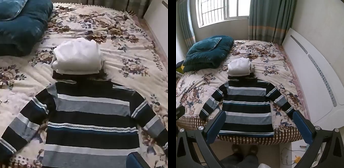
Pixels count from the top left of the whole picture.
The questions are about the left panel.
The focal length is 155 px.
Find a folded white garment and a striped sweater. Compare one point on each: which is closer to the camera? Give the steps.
Folded white garment: pixel (76, 56), depth ≈ 79.2 cm
Striped sweater: pixel (89, 138), depth ≈ 69.4 cm
Comparison: 69.4 < 79.2
Closer to the camera: striped sweater
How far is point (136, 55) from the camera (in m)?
1.008
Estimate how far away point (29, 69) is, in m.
0.928
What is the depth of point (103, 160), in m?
0.641
